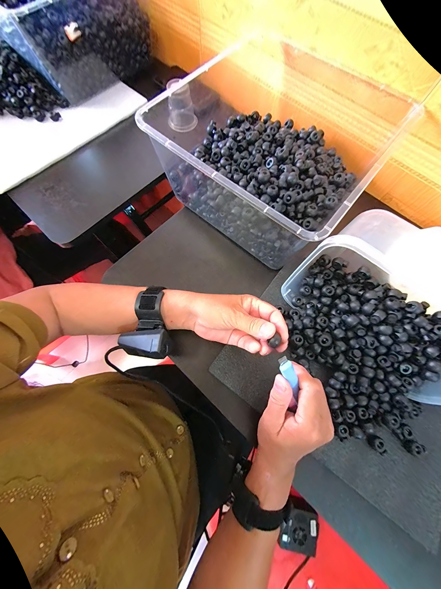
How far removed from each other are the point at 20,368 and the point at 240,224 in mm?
323

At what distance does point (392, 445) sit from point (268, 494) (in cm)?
18.4

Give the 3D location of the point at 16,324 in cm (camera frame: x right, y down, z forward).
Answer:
(-22.4, 3.3, 22.8)

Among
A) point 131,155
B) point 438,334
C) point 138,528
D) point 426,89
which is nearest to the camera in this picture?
point 138,528

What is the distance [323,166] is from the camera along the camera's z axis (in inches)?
13.58

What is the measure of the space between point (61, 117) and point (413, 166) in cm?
70.6

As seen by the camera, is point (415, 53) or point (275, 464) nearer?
point (275, 464)

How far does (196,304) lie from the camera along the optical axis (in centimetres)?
26.6

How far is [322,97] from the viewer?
372 mm

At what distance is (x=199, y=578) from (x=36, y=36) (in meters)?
0.87

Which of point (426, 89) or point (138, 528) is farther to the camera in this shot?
point (426, 89)

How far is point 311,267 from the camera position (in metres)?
0.34

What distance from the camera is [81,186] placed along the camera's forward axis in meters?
0.42

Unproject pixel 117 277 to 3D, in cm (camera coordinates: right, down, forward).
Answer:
(-17.6, -2.9, 35.7)

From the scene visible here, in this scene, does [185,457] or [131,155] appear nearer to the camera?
[185,457]

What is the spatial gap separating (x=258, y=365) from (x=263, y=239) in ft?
0.62

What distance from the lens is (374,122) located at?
0.34m

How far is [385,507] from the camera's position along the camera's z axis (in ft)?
0.86

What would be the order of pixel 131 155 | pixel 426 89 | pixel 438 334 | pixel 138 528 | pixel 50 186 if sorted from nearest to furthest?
1. pixel 138 528
2. pixel 438 334
3. pixel 426 89
4. pixel 50 186
5. pixel 131 155

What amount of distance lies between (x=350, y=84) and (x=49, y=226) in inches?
22.58

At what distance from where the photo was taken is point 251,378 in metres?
0.31

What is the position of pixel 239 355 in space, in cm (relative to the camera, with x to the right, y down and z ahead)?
(2.9, 9.2, 31.4)

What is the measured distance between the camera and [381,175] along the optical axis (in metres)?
0.39
